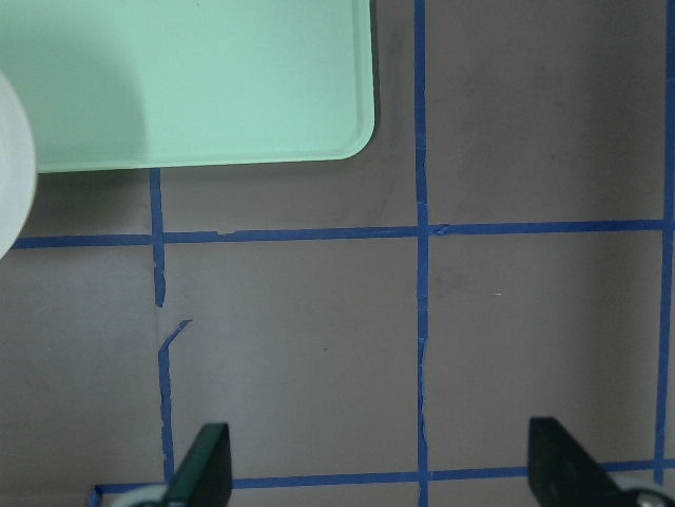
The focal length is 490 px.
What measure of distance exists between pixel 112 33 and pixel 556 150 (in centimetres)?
41.5

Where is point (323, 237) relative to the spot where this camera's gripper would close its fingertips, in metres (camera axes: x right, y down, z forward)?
(-0.027, -0.075, 0.296)

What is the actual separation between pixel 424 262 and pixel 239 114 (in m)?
0.217

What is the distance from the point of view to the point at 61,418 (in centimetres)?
46.2

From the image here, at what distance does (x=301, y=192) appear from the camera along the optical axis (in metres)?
0.452

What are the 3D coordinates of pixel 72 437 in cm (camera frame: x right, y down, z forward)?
(-25.4, 17.3, 46.4)

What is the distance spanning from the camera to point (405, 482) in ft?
1.579

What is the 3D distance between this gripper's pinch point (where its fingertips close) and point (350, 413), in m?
0.326

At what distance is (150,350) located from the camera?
459mm

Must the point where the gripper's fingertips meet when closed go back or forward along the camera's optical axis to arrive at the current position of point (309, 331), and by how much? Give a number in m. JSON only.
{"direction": "forward", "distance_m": 0.303}

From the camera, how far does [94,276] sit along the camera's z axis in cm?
45.1

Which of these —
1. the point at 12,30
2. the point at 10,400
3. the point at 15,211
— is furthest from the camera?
the point at 10,400

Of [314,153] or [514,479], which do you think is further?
[514,479]

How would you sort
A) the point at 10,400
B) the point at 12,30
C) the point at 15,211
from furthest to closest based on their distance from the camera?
the point at 10,400, the point at 12,30, the point at 15,211

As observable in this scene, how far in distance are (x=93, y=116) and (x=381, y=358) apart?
34.4 cm

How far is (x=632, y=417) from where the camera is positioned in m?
0.485

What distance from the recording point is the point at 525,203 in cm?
46.1

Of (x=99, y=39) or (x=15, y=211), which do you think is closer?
(x=15, y=211)

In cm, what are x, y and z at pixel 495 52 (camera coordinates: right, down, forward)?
(14.3, -18.6, 44.7)

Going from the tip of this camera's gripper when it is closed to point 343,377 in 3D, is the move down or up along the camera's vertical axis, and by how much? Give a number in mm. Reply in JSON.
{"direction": "down", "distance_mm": 59}

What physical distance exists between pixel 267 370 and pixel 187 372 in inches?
2.97

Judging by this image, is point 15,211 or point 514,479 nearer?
point 15,211

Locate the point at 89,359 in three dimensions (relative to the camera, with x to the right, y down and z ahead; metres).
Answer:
(-0.234, 0.098, 0.458)

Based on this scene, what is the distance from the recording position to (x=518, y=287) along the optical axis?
1.536ft

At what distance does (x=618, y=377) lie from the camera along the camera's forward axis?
0.480 meters

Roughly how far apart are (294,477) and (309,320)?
0.513 ft

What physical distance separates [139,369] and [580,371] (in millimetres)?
424
